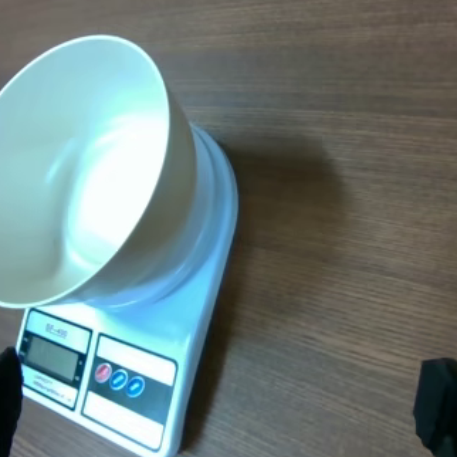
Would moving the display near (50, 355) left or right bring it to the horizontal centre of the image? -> right
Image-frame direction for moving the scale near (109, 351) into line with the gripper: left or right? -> right
